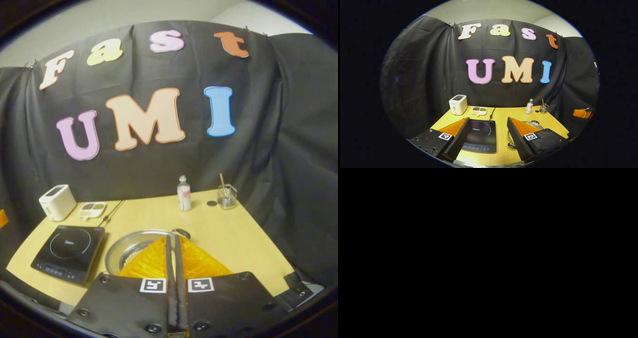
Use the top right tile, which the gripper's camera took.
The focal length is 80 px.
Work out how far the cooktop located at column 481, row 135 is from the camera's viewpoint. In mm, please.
359 millimetres
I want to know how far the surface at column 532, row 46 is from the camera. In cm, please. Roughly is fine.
61 centimetres
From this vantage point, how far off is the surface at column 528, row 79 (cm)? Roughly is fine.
69 centimetres
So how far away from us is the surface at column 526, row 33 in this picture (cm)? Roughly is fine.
58 centimetres
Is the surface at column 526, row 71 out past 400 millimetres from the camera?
yep
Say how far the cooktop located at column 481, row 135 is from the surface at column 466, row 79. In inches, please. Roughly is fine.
25 inches
